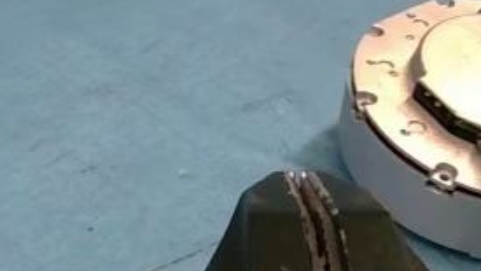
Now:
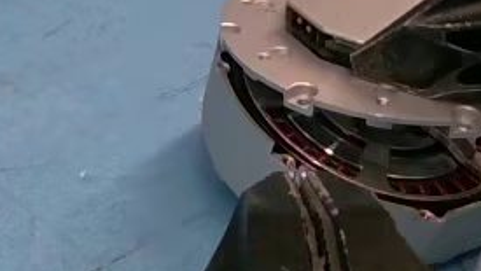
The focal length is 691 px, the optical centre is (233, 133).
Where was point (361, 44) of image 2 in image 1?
moved
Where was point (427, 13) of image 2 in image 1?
moved
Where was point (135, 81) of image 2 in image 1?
[222, 93]
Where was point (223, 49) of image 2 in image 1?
moved
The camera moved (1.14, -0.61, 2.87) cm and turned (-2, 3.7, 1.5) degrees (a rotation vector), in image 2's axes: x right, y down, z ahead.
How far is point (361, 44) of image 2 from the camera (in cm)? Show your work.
Match in image 1: it moved, so can't triangulate
Estimated depth ≈ 15.0 cm
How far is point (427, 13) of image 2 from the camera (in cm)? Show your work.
Match in image 1: it moved, so can't triangulate
Estimated depth ≈ 13.6 cm
